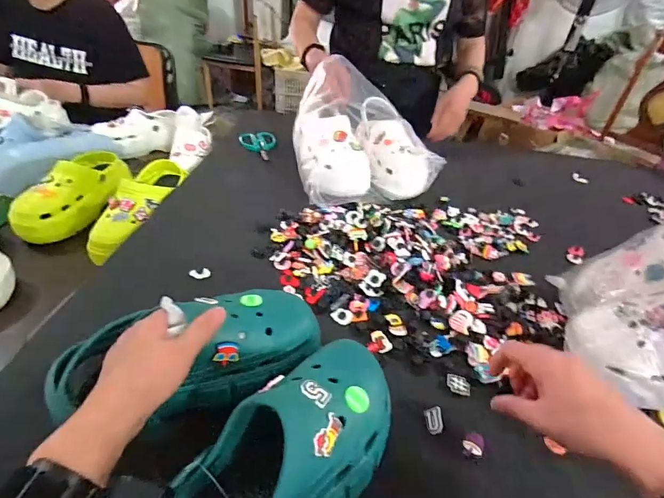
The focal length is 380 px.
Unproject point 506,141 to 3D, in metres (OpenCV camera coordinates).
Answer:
(0.990, -0.610, 2.125)

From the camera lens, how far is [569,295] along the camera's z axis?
0.550 m

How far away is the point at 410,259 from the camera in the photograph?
23.36 inches

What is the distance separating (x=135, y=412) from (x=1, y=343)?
1.495 ft

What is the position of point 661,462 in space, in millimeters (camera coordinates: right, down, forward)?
(227, 147, 259)

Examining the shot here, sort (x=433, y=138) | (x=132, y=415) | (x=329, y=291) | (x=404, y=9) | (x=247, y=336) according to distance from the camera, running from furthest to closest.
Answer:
1. (x=433, y=138)
2. (x=404, y=9)
3. (x=329, y=291)
4. (x=247, y=336)
5. (x=132, y=415)

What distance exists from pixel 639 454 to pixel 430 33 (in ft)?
2.956

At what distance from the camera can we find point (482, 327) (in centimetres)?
51.5

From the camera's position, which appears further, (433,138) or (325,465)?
(433,138)

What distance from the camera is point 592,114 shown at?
2.305 metres

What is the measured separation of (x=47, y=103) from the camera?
102.5 cm

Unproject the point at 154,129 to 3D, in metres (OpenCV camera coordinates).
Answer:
(-0.468, -0.314, 0.993)

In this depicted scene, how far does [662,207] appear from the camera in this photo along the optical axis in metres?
0.808

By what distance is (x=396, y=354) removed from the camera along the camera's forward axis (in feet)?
1.582

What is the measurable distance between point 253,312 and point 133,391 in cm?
13.8

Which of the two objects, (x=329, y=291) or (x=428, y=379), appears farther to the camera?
(x=329, y=291)

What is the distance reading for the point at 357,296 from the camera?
1.785 ft

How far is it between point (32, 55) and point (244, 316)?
1308 mm

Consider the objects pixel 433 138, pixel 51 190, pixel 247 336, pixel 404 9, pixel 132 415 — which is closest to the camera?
pixel 132 415

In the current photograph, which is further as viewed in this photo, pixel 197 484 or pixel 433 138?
pixel 433 138

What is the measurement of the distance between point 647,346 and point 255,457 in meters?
0.410

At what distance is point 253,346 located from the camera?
374 millimetres

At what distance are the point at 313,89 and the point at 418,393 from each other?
633 mm
